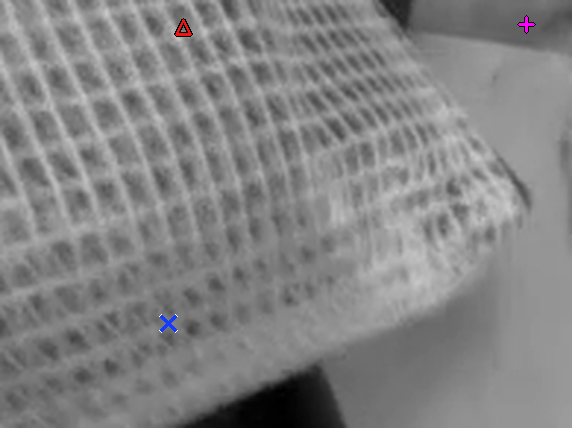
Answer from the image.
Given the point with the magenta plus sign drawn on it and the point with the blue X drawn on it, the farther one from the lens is the point with the magenta plus sign drawn on it.
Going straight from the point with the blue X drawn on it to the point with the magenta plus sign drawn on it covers 10 cm.
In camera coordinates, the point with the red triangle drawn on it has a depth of 10 cm.
